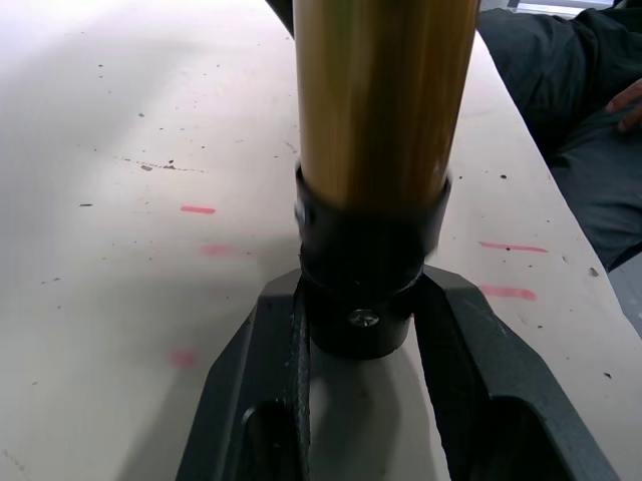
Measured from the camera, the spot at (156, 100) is 167 mm away.
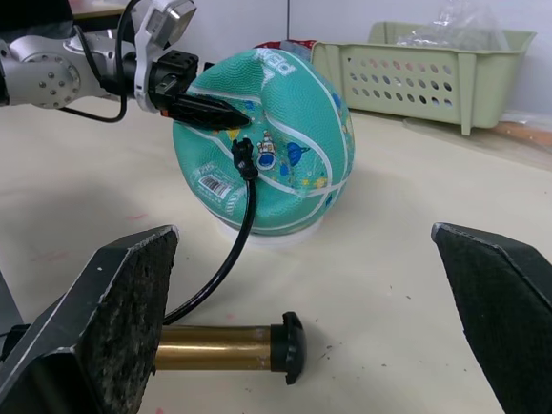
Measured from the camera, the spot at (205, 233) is 381 mm away.
